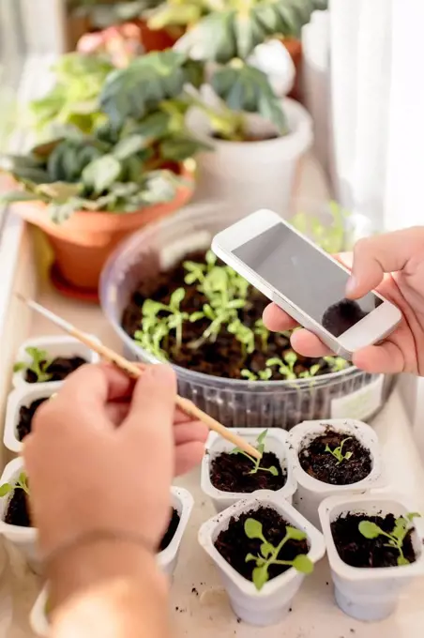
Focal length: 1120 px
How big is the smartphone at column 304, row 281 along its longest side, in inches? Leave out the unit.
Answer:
5
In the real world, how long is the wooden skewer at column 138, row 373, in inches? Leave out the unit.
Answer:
7
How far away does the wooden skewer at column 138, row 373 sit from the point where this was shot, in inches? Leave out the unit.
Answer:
26
